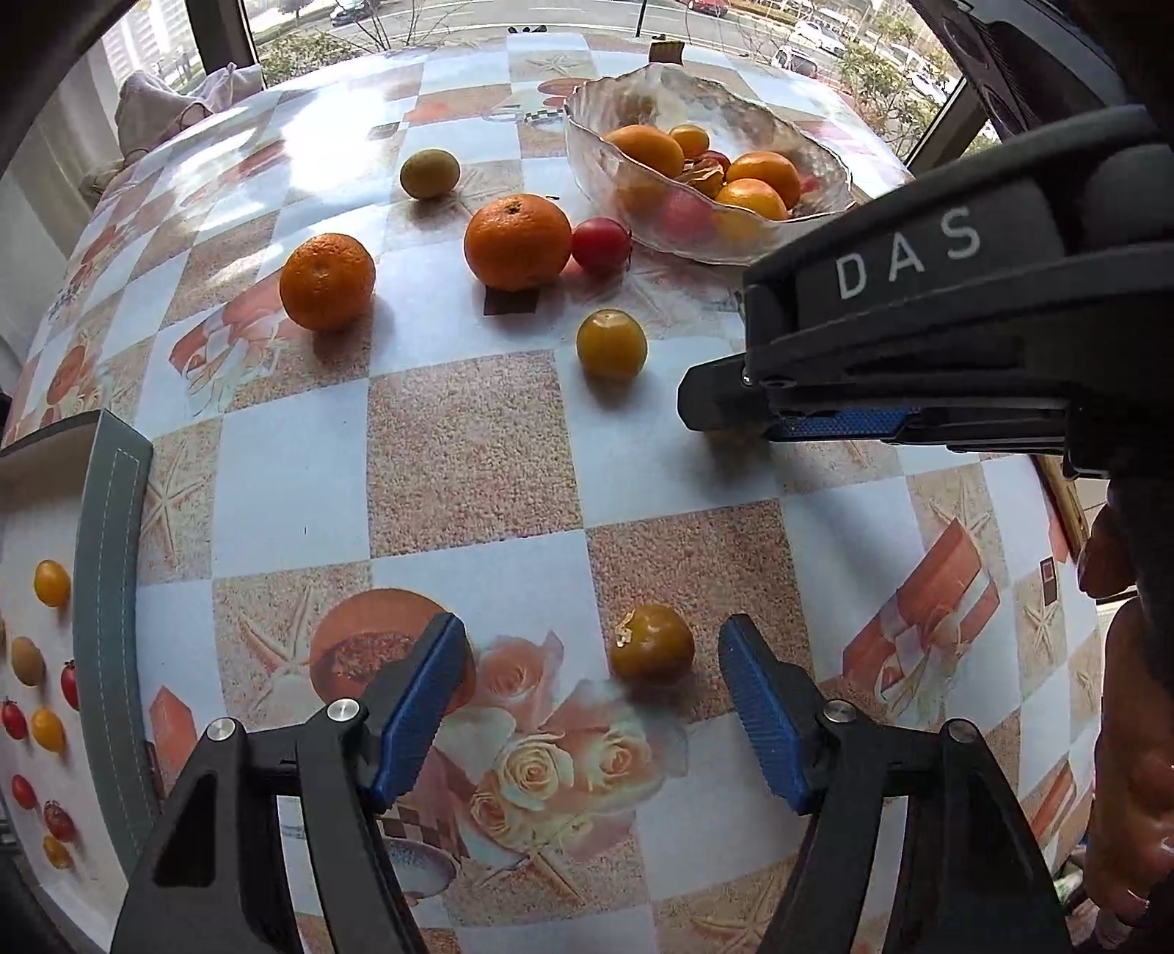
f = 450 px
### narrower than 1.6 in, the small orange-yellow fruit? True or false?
True

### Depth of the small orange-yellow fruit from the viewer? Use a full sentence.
The image puts the small orange-yellow fruit at a depth of 4.2 in.

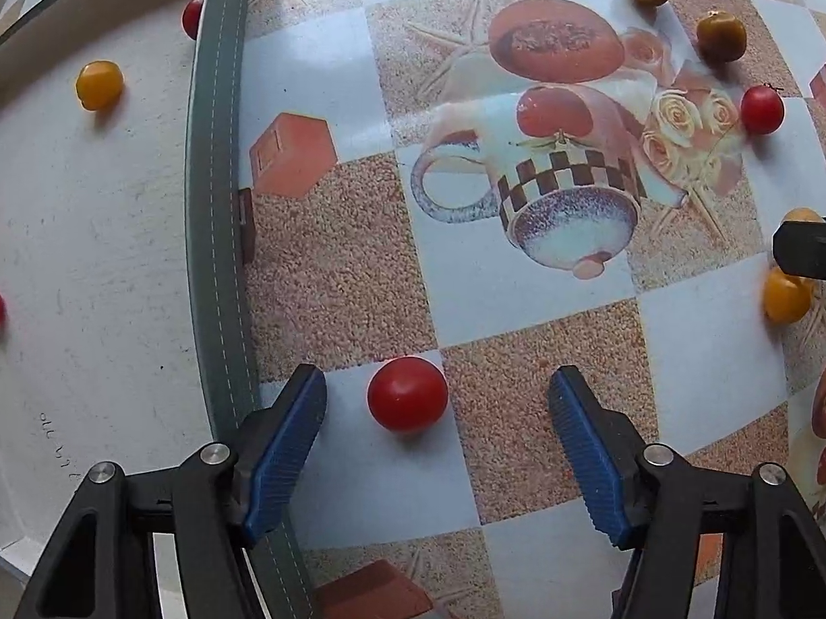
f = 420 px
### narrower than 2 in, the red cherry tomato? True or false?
True

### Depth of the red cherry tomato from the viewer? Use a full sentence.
The image puts the red cherry tomato at a depth of 4.0 in.

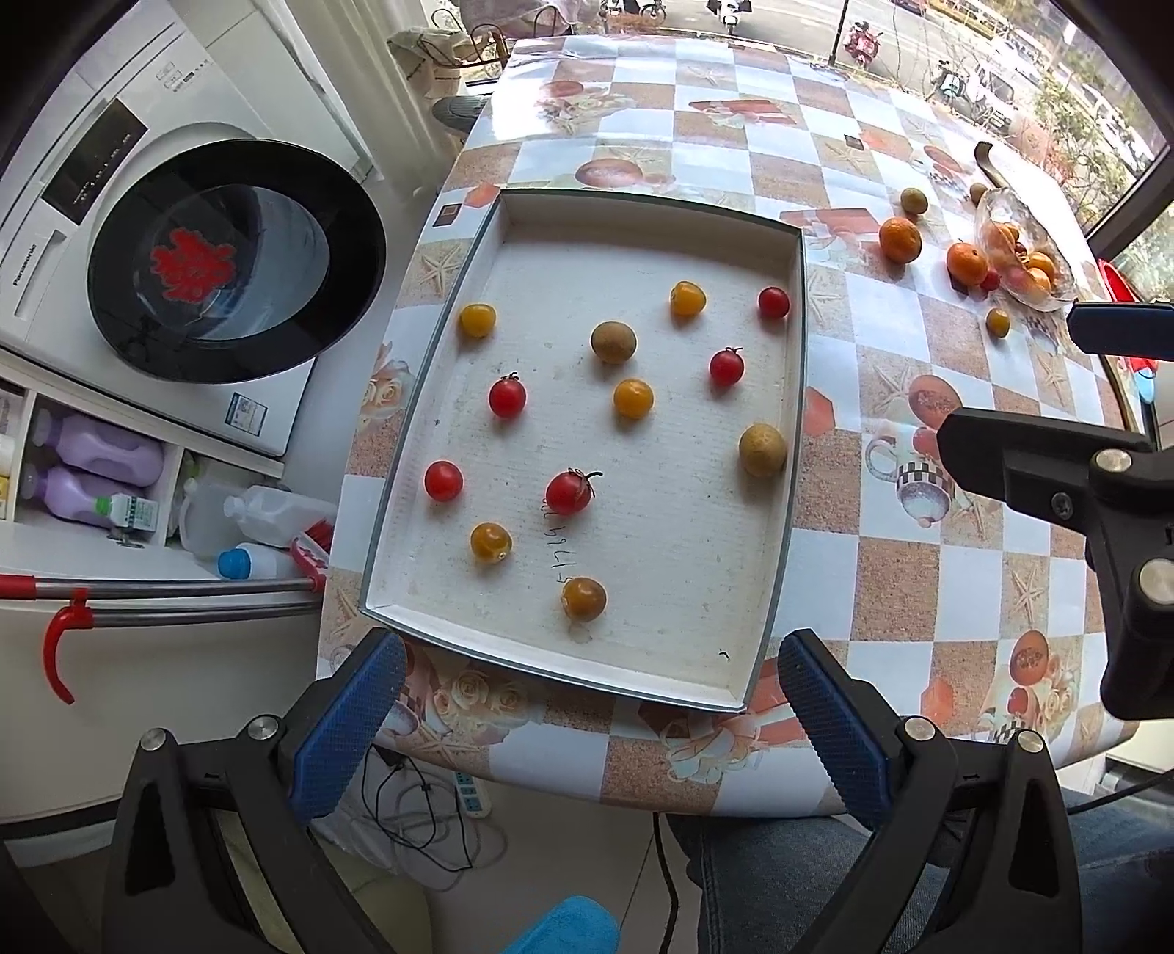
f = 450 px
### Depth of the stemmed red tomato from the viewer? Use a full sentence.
The image puts the stemmed red tomato at a depth of 9.0 in.

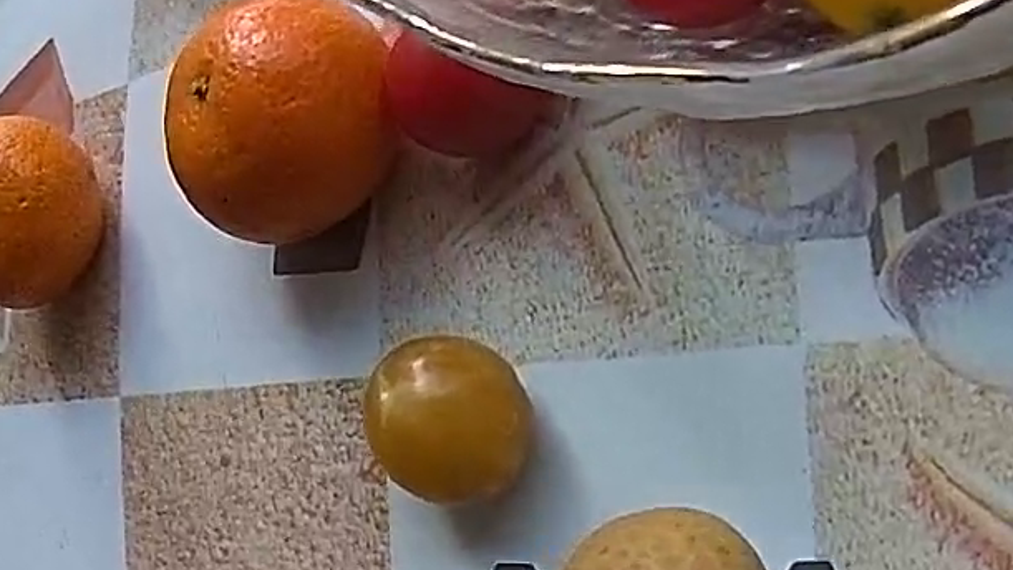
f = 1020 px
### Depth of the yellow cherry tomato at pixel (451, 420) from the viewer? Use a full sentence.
The image puts the yellow cherry tomato at pixel (451, 420) at a depth of 5.1 in.

